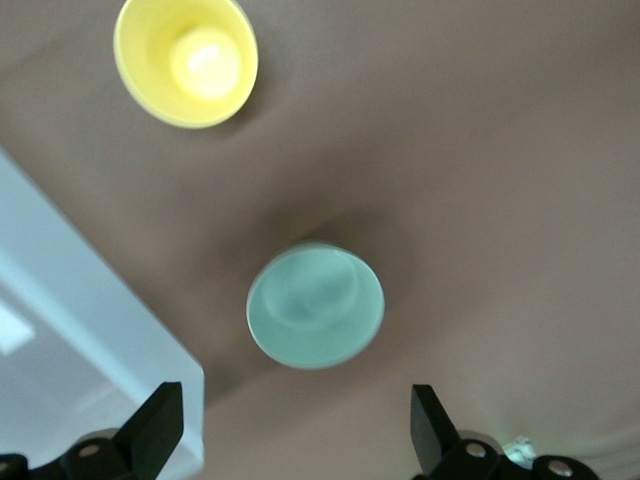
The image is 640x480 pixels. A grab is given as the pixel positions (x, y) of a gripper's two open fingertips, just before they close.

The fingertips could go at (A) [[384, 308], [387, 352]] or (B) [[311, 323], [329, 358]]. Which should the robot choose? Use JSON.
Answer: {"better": "B", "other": "finger_hits_object"}

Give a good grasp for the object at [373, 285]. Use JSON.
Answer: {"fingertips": [[352, 288], [385, 278]]}

